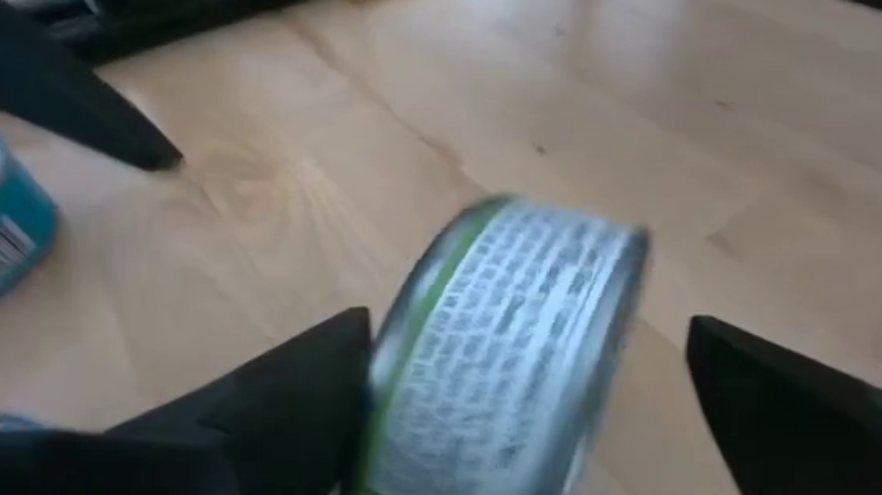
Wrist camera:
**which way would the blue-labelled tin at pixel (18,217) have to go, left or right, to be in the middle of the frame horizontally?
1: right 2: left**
1

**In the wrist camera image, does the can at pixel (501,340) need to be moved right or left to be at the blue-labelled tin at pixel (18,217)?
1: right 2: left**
2

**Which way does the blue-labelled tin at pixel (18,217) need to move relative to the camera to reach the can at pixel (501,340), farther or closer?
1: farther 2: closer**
2

